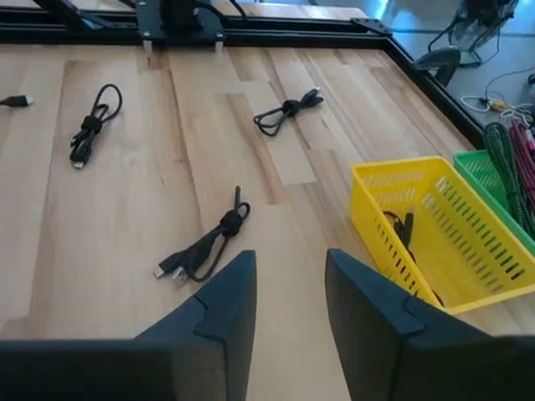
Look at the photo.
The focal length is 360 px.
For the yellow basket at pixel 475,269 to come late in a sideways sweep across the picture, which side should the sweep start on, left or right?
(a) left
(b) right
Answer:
a
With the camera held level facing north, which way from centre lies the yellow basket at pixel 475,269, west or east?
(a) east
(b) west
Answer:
a
